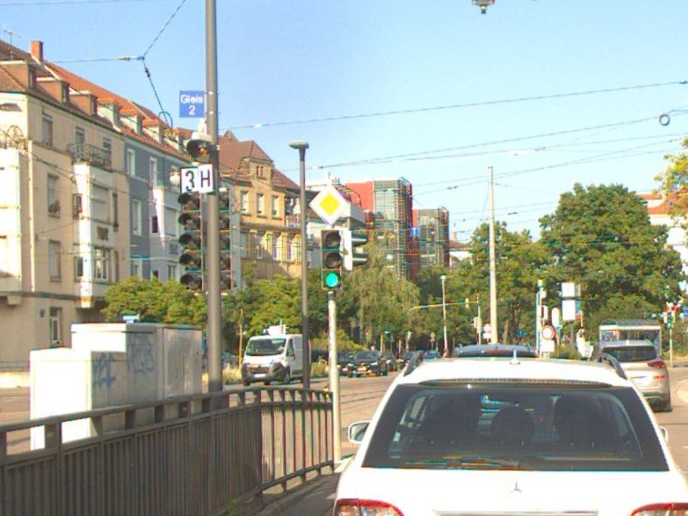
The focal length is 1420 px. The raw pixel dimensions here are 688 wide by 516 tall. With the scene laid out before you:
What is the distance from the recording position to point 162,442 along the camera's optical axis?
8727 mm

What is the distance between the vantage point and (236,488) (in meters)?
11.0

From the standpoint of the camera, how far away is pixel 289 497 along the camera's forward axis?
42.5ft

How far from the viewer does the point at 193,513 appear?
941 centimetres

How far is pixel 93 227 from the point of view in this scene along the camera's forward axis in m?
81.4

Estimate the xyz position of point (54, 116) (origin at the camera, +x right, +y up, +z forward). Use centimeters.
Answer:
(-1551, 720, 7986)

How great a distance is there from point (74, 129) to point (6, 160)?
8.31 metres

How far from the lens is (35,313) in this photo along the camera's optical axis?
75702 mm

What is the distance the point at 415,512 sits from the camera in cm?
590

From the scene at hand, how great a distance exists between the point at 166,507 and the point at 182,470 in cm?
54

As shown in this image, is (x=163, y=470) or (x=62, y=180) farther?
(x=62, y=180)

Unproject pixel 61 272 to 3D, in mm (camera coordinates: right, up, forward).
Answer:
(-15116, -791, 79272)

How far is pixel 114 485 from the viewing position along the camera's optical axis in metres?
7.57

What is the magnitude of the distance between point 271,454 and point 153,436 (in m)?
4.43

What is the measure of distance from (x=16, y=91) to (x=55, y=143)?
14.1 feet

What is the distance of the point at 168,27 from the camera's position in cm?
1142

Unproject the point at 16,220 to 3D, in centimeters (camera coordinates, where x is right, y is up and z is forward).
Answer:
(-1641, 176, 7469)

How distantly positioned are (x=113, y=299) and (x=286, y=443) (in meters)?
66.8

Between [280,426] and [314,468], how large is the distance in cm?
242
